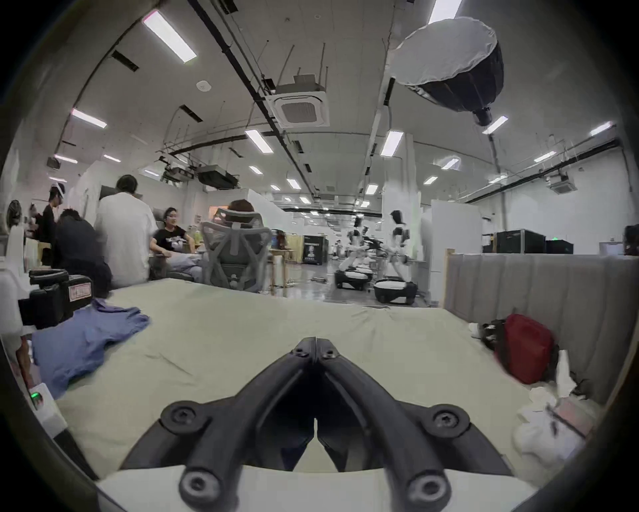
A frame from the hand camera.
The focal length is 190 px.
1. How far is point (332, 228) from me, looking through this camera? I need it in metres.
7.549
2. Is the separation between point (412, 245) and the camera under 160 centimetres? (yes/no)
No.
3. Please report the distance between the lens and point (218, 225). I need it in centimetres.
110.3
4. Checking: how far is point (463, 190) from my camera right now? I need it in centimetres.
580.9
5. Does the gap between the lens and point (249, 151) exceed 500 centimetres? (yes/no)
Yes.
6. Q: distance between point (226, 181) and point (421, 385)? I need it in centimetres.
764.3
